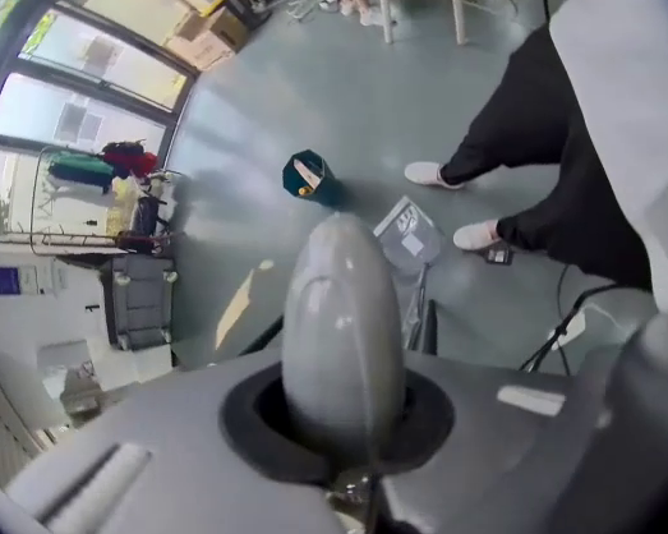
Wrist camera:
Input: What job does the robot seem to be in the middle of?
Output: No clear task can be made out; the view just shows a room's floor with a person standing nearby.
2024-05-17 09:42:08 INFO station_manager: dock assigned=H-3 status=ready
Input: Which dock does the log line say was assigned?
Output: The log line says dock H-3 was assigned.
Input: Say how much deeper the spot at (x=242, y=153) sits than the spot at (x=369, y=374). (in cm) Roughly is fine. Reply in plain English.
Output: The spot at (x=242, y=153) is more remote from the camera than the spot at (x=369, y=374) by 109 cm.
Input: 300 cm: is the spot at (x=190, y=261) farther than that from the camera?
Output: no
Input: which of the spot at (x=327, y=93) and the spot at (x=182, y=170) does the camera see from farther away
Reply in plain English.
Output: Comparing the spot at (x=327, y=93) with the spot at (x=182, y=170), the object at greater depth is the spot at (x=182, y=170).
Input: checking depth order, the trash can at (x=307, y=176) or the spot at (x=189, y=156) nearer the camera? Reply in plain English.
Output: From the camera's viewpoint, the closer of the trash can at (x=307, y=176) and the spot at (x=189, y=156) is the trash can at (x=307, y=176).
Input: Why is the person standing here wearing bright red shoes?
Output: They aren't red; the shoes are whitish.
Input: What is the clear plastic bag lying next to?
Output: It is lying on the floor next to the feet of the person in black trousers.
